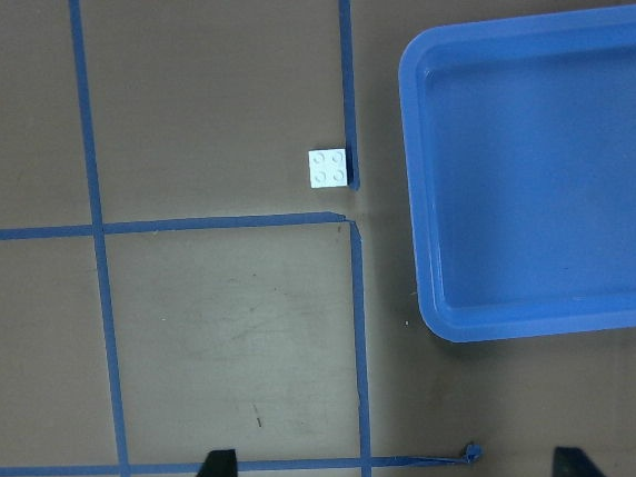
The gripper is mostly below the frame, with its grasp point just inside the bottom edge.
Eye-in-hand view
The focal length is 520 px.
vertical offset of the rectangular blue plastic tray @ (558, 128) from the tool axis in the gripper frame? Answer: Up 14.7 cm.
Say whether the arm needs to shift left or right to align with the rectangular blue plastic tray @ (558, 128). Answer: Right.
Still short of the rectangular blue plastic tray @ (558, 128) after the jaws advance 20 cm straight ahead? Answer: Yes.
